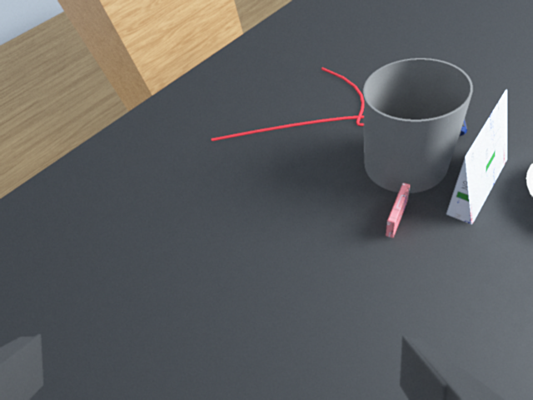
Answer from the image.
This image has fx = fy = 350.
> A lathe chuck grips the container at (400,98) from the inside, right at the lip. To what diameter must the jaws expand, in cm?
10.1 cm
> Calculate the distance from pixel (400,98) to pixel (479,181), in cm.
13.8 cm
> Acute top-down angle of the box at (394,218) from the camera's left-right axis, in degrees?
61 deg
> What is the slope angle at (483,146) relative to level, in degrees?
74 deg
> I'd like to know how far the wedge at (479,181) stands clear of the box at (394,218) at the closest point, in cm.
4.4 cm
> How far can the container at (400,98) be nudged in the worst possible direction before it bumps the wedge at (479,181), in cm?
2.1 cm
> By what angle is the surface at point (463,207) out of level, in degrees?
90 deg
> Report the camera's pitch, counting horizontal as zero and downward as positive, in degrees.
51 deg
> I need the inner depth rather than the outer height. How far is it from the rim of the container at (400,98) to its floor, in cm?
10.8 cm
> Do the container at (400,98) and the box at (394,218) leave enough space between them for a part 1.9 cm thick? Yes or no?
no
